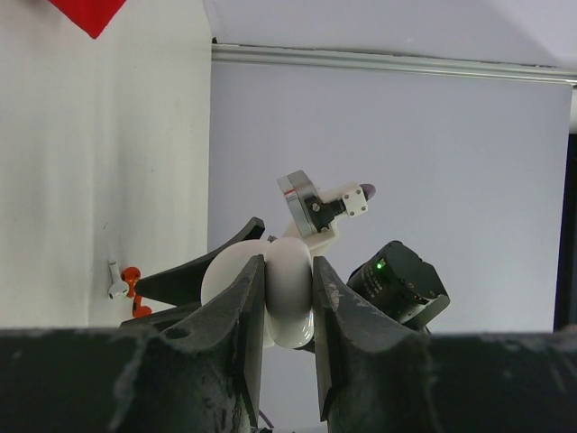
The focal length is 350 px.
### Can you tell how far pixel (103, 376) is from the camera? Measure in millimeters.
About 31 millimetres.

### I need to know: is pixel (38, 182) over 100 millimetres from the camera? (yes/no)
Yes.

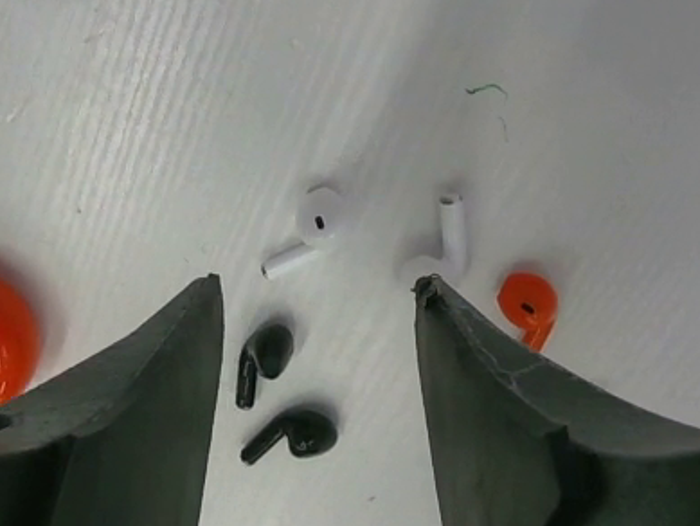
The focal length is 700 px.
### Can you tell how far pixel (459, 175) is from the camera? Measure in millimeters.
About 193 millimetres.

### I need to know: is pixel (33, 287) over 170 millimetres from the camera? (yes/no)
Yes.

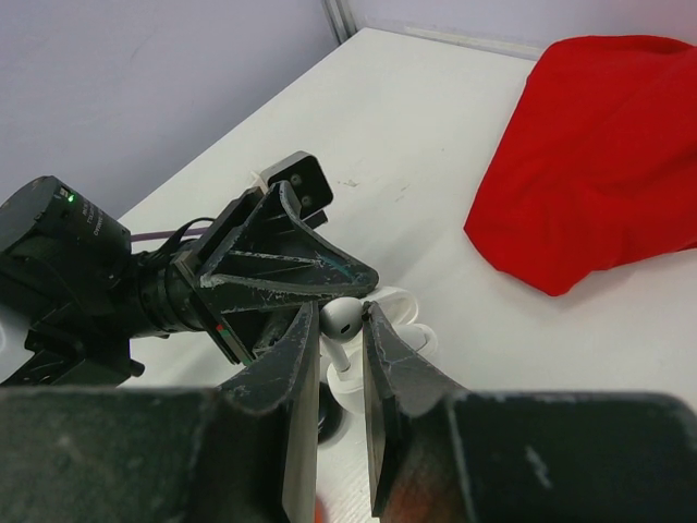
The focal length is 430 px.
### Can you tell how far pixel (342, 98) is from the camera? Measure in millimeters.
About 598 millimetres.

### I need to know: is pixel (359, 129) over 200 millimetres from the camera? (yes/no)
Yes.

